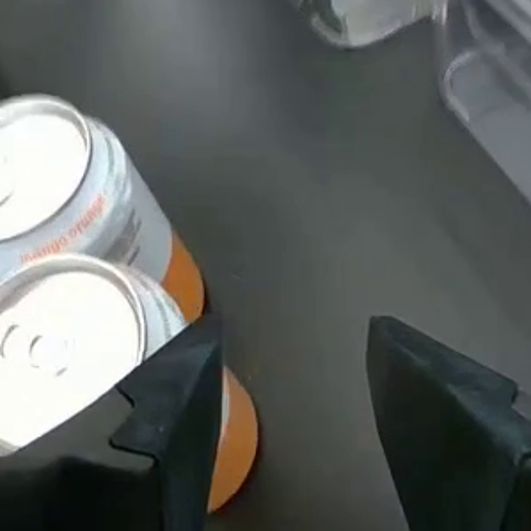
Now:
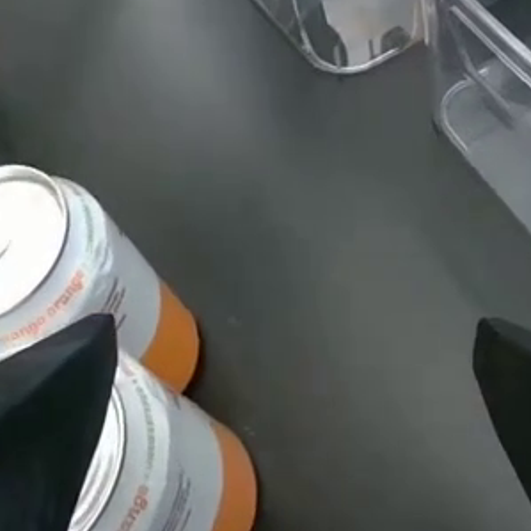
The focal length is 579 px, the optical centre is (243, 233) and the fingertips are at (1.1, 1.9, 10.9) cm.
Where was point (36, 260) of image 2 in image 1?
[58, 185]
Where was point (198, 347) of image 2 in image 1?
[203, 293]
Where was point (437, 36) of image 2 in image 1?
[443, 6]
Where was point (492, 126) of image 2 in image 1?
[497, 101]
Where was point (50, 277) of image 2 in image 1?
[73, 200]
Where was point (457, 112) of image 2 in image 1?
[460, 84]
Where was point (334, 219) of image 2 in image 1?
[338, 183]
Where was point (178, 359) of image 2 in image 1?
[188, 296]
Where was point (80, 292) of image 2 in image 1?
[100, 217]
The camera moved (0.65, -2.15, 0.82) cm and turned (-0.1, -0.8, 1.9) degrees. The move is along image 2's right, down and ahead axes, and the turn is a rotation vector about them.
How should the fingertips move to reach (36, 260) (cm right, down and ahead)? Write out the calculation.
Match in image 1: (58, 185)
Lens distortion: small
With the camera's turn undone = (58, 185) rotated by (0.1, 0.8, -1.9) degrees = (65, 190)
Shift in y = 190 - 260 = -70 px
Pixels from centre = 190 - 233 = -43 px
Depth = (focal length · move down - pixels from centre · move ahead) / shift = (579 · (-2.15) - (-43) · 0.82) / (-70) = (-1244.85 - (-35.26)) / (-70) = -1209.59 / (-70) = 17.3 cm
Right of the camera = (x - centre x) · depth / focal length = (36 - 243) · 17.3 / 579 = -6.2 cm
Down from the camera = (y - centre y) · depth / focal length = (260 - 233) · 17.3 / 579 = 0.8 cm
Offset = (right, down, depth) - fingertips = (-6.2, 0.8, 17.3) - (1.1, 1.9, 10.9) = (-7.3, -1.1, 6.4) cm
Is that point where the fingertips would close? no
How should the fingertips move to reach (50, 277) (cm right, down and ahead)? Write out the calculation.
Match in image 1: (73, 200)
Lens distortion: small
With the camera's turn undone = (73, 200) rotated by (0.1, 0.8, -1.9) degrees = (81, 205)
Shift in y = 205 - 277 = -72 px
Pixels from centre = 205 - 233 = -28 px
Depth = (focal length · move down - pixels from centre · move ahead) / shift = (579 · (-2.15) - (-28) · 0.82) / (-72) = (-1244.85 - (-22.96)) / (-72) = -1221.89 / (-72) = 17.0 cm
Right of the camera = (x - centre x) · depth / focal length = (50 - 243) · 17.0 / 579 = -5.7 cm
Down from the camera = (y - centre y) · depth / focal length = (277 - 233) · 17.0 / 579 = 1.3 cm
Offset = (right, down, depth) - fingertips = (-5.7, 1.3, 17.0) - (1.1, 1.9, 10.9) = (-6.8, -0.6, 6.1) cm
Is that point where the fingertips would close? no
